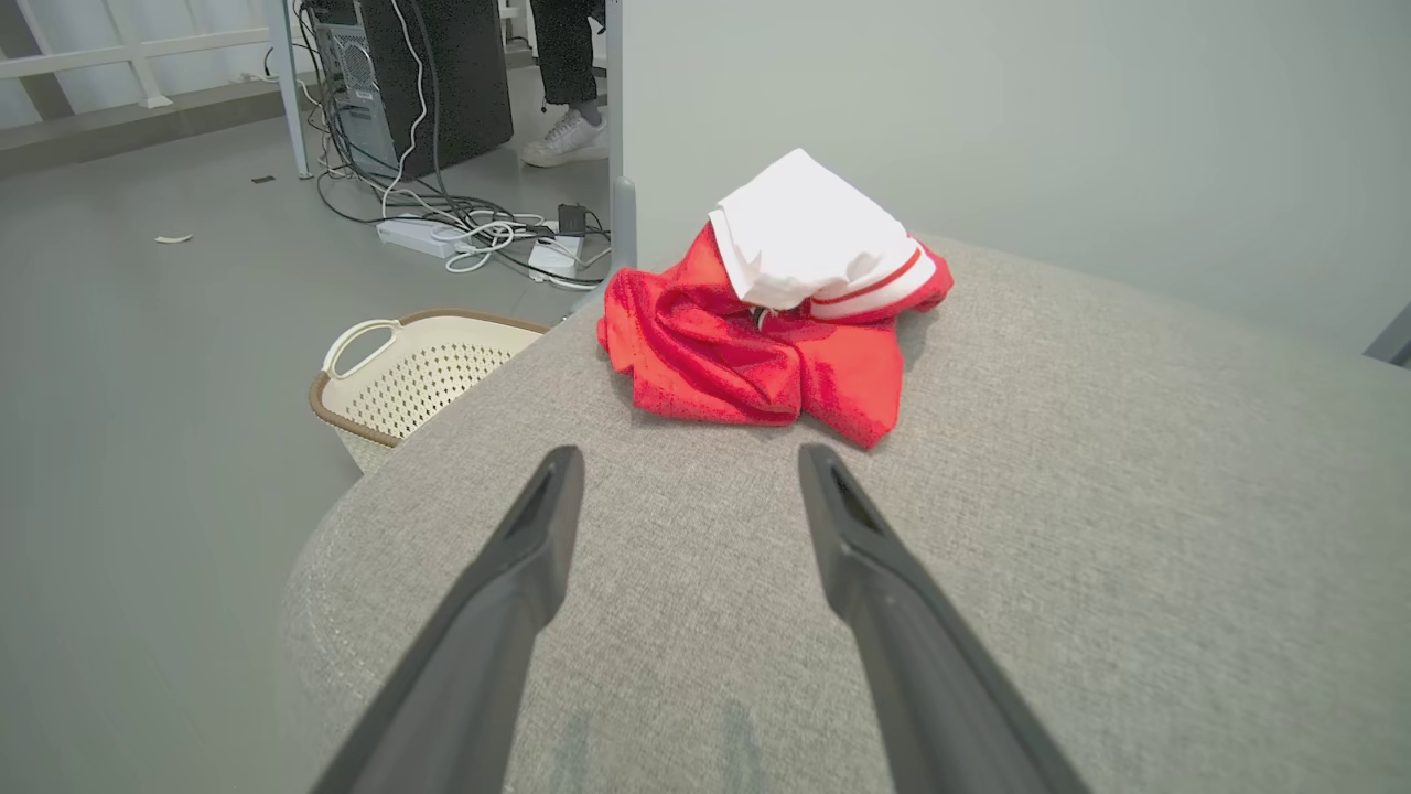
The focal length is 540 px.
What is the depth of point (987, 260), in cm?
40.0
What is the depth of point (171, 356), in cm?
73.4
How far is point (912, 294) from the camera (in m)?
0.234
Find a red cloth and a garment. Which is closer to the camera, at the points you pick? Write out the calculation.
Red cloth: pixel (722, 367), depth ≈ 22.6 cm
Garment: pixel (556, 64), depth ≈ 117.6 cm
Comparison: 22.6 < 117.6
Closer to the camera: red cloth
